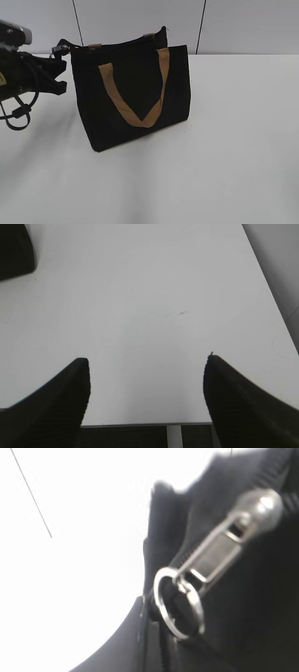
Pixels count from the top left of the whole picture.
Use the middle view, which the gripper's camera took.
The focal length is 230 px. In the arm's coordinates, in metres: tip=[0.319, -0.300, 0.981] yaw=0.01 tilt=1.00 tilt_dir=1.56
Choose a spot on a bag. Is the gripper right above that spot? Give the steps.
Bag: pixel (14, 252)
Where the gripper would land: (142, 435)
Gap right in the picture ≈ -0.209 m
Gap up in the picture ≈ 0.271 m
Picture right, in the arm's axes = (cos(yaw), sin(yaw)) = (cos(0.01), sin(0.01)) = (1.000, 0.010)
Picture up, in the arm's axes = (-sin(yaw), cos(yaw)) = (-0.010, 1.000)
Move = gap right · picture right + gap up · picture up = -0.209 · (1.000, 0.010) + 0.271 · (-0.010, 1.000) = (-0.212, 0.269) m
Goal = tip + move = (0.319, -0.300) + (-0.212, 0.269) = (0.107, -0.031) m
Distance to move = √((-0.212)² + 0.269²) = 0.342 m
Lined up (within 0.02 m)? 0.342 ≥ 0.02, so no
